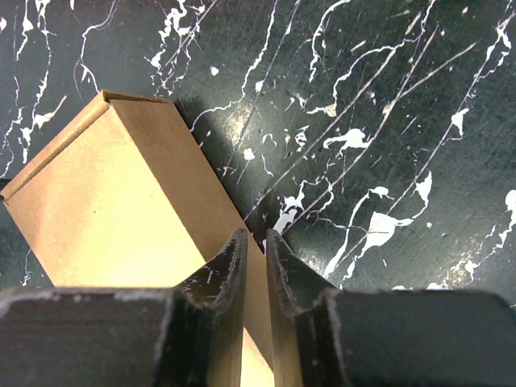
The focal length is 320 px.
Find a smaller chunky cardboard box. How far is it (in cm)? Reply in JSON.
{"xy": [121, 205], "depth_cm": 14.4}
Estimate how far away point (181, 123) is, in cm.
17.6
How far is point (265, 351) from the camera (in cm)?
14.6
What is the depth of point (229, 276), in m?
0.090
